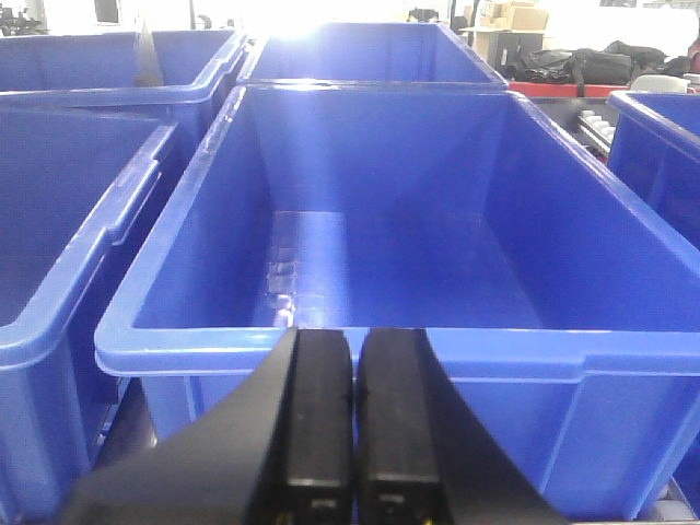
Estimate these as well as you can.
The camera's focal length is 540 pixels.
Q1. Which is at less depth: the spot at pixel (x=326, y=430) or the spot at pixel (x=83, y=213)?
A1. That would be the spot at pixel (x=326, y=430).

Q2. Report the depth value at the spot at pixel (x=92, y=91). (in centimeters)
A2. It's about 55.4 cm away.

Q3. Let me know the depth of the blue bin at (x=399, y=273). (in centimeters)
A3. 61.3 cm.

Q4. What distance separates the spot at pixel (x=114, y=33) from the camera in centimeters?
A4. The spot at pixel (x=114, y=33) sits about 84.2 cm away.

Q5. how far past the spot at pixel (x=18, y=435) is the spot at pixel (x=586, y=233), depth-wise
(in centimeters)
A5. The spot at pixel (x=586, y=233) sits 15.6 cm further back.

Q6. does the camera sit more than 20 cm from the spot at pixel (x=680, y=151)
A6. yes

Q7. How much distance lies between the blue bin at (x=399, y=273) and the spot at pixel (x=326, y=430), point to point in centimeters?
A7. They're about 53.3 cm apart.

